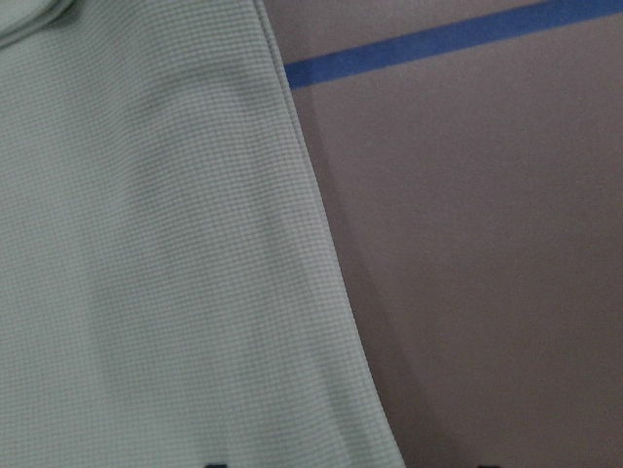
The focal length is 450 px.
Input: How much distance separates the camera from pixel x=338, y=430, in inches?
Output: about 6 inches
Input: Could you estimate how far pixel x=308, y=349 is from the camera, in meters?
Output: about 0.16 meters
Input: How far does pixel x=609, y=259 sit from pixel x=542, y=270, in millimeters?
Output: about 22 millimeters
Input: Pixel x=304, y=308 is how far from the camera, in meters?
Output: about 0.16 meters
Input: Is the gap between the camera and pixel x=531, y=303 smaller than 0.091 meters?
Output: nope
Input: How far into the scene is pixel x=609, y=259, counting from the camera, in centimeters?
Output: about 16 centimeters
